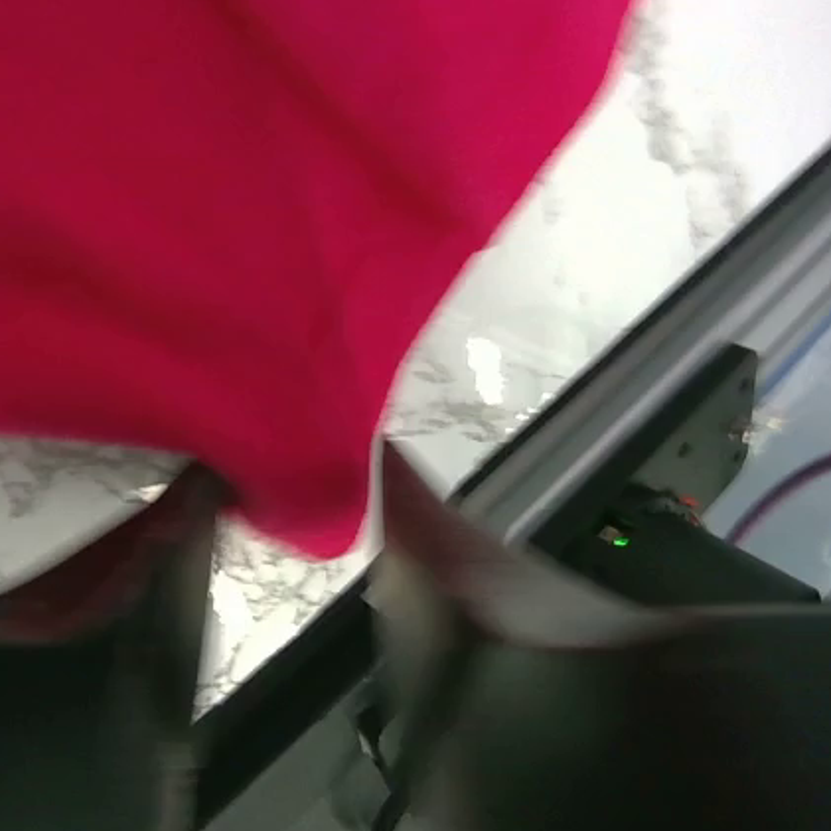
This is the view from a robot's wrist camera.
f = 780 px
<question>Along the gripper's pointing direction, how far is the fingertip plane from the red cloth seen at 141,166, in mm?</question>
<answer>18 millimeters</answer>
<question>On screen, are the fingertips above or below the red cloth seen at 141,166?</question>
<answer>below</answer>
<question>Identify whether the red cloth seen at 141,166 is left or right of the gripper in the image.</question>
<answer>left</answer>
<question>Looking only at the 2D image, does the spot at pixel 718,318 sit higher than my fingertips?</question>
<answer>yes</answer>
